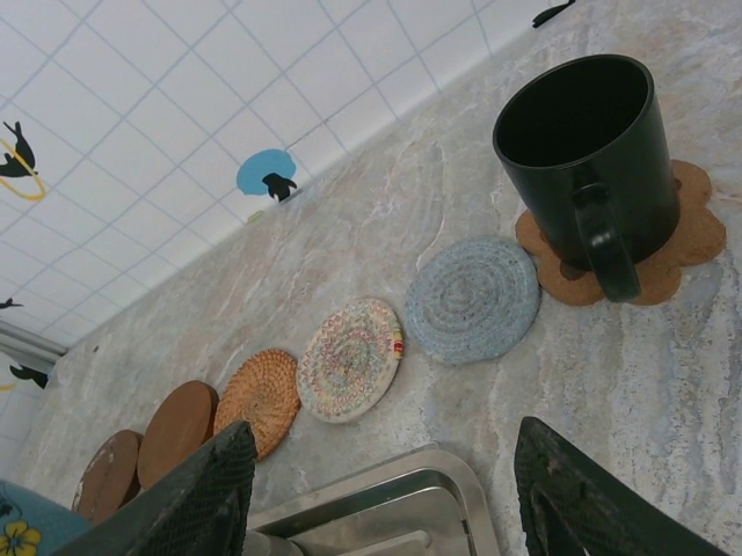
Input: To grab the flower-shaped cork coaster at (697, 240), do I steer left or right? Format: JSON
Output: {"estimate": "right"}
Input: Homework: in the wrist camera image, how far above or below the gripper axis is the black mug at (577, 138), in meters? Format: JSON Count down as positive.
Output: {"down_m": -0.029}
Input: sideways offset the blue-grey coaster at (472, 300) vs gripper
(in meters) Format: JSON Count right as positive.
Output: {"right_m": 0.065}
Input: From the fingertips, how far forward (along the gripper axis) is the multicoloured coaster at (351, 358), in meters? Format: JSON
Output: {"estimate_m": 0.231}
Input: Measured only along the gripper's pointing direction, how far away from the fingertips is the blue-grey coaster at (472, 300), in meters? Format: JSON
Output: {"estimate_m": 0.217}
Input: How far must the arm move sideways so the gripper is aligned with the multicoloured coaster at (351, 358), in meters? Format: JSON Positive means right.
Output: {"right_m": -0.024}
Input: How far is the black mug at (577, 138) in front of your fingers, counting only the gripper's forward direction, in meters? Format: JSON
Output: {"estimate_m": 0.216}
